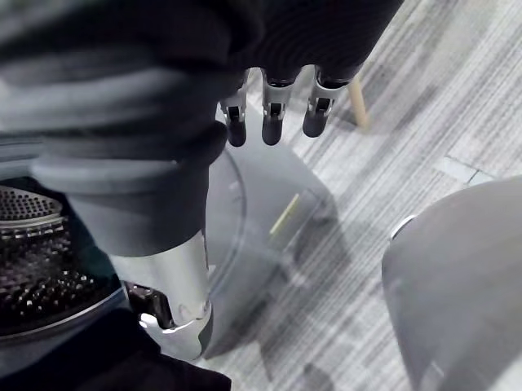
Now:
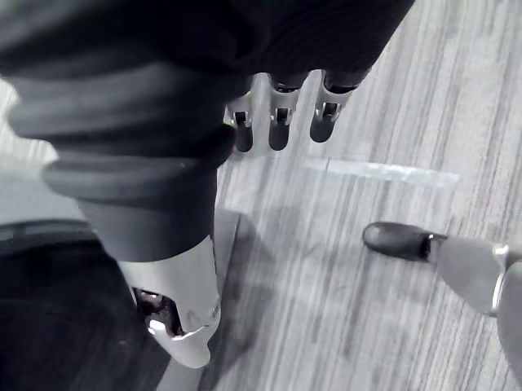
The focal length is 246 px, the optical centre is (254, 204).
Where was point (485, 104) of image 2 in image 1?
out of view
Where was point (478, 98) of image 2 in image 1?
out of view
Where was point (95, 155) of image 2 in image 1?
on the gripper
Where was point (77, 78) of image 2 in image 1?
on the gripper
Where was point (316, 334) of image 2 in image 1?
[371, 359]
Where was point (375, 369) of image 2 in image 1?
out of view
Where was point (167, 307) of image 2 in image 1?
on the gripper
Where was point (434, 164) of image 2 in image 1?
out of view
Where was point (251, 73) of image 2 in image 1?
on the gripper
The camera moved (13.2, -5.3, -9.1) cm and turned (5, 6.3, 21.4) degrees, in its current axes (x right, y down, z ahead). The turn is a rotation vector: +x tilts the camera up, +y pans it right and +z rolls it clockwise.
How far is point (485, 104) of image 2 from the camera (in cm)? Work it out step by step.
In image 1: out of view, so can't triangulate
Depth ≈ 47.6 cm
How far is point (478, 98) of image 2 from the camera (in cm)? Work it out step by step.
In image 1: out of view, so can't triangulate
Depth ≈ 48.2 cm
